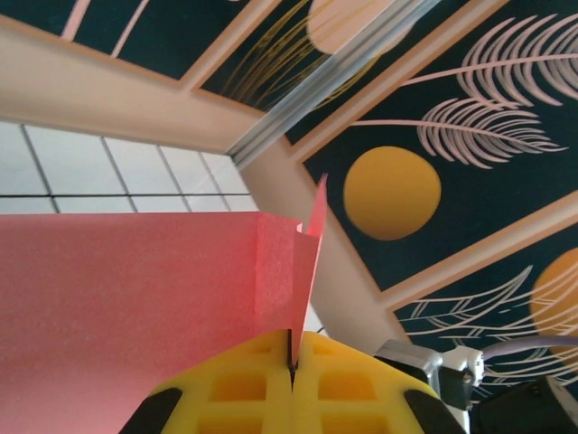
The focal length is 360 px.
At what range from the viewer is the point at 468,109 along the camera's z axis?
614 mm

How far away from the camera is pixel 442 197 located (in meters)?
0.639

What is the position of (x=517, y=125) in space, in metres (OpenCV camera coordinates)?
(0.378, -0.155, 0.583)

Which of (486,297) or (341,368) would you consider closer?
(341,368)

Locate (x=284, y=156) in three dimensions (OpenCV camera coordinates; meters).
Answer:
(-0.005, -0.135, 0.776)

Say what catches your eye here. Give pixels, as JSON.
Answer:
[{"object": "plane", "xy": [135, 298]}]

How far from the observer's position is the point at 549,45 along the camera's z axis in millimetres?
557

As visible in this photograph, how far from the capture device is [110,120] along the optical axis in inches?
19.97

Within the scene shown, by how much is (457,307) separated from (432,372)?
468 millimetres

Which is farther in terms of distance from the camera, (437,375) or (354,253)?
(354,253)

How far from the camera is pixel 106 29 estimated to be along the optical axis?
0.388 meters

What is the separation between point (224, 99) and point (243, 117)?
92mm

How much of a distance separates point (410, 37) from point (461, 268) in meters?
0.429

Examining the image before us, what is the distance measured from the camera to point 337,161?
725 mm

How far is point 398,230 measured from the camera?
676mm

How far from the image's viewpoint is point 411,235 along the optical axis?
0.666 meters

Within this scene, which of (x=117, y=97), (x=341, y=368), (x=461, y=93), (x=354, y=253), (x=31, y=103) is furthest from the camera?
(x=354, y=253)

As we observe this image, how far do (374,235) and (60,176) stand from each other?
0.525 metres
